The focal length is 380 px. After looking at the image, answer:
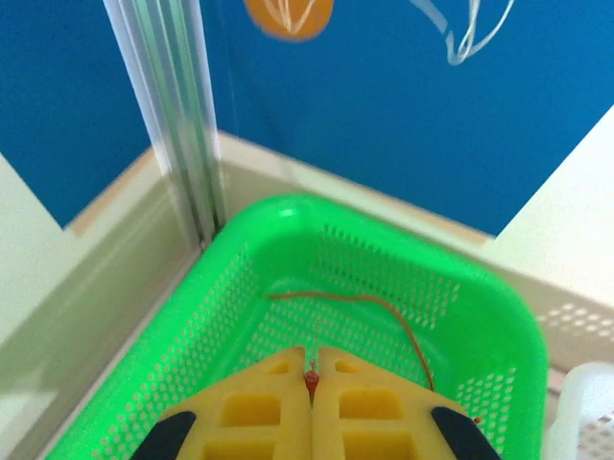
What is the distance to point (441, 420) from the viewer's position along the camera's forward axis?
60 mm

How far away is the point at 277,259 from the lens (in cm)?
36.4

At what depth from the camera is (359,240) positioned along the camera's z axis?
0.33 metres

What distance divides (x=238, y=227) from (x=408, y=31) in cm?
19.0

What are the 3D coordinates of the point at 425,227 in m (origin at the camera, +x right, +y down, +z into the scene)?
(0.100, -0.002, 0.319)

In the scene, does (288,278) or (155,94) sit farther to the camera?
(288,278)

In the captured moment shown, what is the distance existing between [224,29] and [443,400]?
26.5 centimetres

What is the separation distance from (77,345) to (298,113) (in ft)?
0.91

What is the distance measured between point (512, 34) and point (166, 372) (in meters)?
0.30

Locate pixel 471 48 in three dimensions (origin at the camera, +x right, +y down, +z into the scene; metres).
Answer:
(0.088, -0.097, 0.201)

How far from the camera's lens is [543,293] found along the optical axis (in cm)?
31.7

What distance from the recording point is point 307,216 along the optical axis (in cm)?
33.6

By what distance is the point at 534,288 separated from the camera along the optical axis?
0.32 m

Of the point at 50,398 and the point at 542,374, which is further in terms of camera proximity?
the point at 50,398

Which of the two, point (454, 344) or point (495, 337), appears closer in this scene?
point (495, 337)

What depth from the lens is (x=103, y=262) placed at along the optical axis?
320 millimetres

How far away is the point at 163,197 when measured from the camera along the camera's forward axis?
36.6 cm

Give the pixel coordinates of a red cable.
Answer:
(369, 299)
